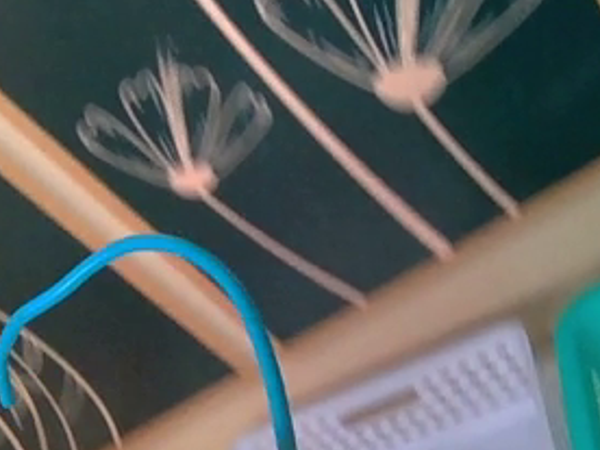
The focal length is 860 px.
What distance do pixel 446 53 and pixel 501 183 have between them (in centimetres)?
10.9

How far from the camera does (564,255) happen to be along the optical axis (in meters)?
0.628

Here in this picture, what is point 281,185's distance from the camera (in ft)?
1.856

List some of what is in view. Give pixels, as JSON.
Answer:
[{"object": "thin blue cable", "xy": [270, 379]}]

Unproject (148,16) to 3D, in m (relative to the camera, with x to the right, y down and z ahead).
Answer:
(-0.085, -0.117, 0.487)

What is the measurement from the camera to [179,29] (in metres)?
0.494

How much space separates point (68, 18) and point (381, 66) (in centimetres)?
18.3

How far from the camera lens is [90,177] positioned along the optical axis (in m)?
0.547

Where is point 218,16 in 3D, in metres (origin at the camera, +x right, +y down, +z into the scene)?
(-0.046, -0.117, 0.492)

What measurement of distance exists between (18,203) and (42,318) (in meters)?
0.103

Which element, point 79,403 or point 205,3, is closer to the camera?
point 205,3

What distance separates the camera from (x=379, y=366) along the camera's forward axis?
2.193 ft

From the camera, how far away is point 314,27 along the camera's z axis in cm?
50.2

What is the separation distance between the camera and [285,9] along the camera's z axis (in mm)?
493

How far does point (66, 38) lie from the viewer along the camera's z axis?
19.26 inches

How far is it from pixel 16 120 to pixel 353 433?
0.335 m

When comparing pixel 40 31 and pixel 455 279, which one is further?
pixel 455 279
